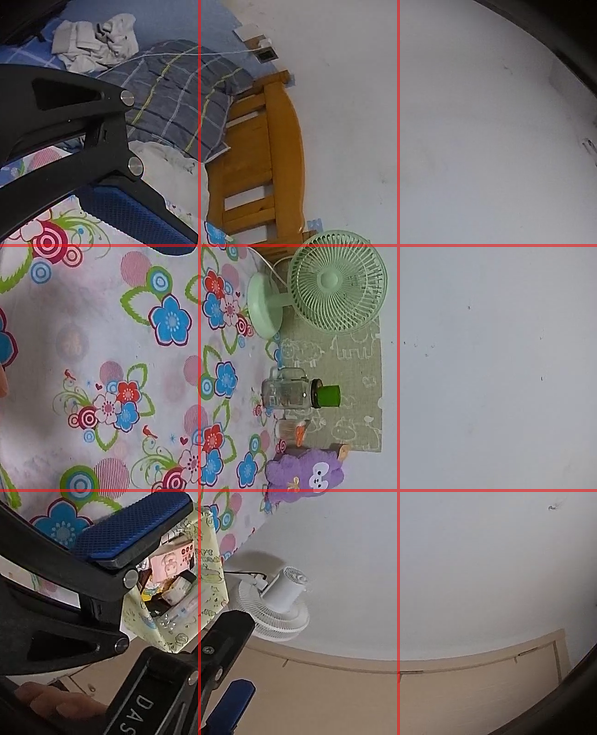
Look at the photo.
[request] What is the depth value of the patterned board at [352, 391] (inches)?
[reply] About 29.6 inches from the camera.
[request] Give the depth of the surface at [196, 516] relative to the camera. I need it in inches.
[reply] It's roughly 12.2 inches from the lens.
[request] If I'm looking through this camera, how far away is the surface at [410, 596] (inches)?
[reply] It's roughly 26.6 inches from the lens.
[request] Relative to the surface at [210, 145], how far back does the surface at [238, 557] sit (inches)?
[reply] My estimate is 8.7 inches.
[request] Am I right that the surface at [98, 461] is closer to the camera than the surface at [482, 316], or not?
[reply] Yes.
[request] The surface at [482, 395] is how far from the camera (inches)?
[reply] Maybe 23.6 inches.
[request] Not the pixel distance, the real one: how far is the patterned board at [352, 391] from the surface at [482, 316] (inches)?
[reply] 16.5 inches or so.
